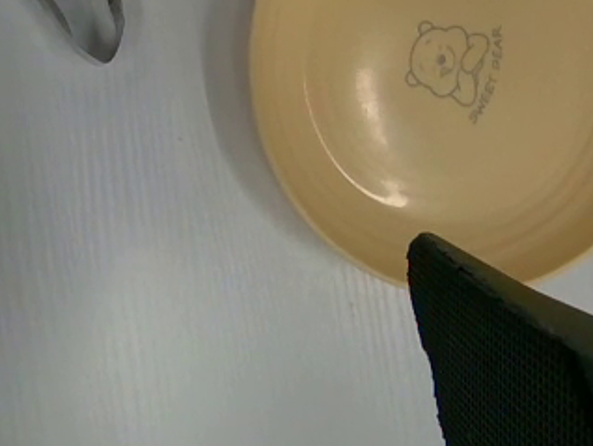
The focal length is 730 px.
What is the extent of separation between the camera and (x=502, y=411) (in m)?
0.112

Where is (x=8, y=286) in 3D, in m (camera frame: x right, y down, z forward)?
(-0.122, 0.027, 0.297)

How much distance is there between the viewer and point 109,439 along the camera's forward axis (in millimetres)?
319

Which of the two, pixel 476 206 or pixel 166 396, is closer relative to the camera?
pixel 166 396

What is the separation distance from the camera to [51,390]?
30.9 centimetres

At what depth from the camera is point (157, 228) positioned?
31.2cm

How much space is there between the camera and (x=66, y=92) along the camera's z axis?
0.960ft

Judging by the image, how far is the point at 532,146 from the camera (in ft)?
1.158

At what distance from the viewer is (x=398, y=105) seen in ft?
1.089

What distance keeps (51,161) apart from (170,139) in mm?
52

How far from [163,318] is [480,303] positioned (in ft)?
0.720

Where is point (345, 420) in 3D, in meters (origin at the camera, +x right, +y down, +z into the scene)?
(0.021, 0.090, 0.350)

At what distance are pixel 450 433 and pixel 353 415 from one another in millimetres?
223

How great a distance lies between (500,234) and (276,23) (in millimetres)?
142

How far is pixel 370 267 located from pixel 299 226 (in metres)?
0.036

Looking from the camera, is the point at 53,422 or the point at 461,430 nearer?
the point at 461,430

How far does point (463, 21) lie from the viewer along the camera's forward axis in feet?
1.100

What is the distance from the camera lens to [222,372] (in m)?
0.330

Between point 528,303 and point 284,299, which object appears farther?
point 284,299

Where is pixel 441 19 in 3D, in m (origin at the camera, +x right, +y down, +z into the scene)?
(0.064, -0.091, 0.332)

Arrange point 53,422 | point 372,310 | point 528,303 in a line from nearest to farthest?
point 528,303
point 53,422
point 372,310

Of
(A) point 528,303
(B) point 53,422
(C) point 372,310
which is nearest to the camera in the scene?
(A) point 528,303

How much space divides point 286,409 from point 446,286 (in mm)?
222
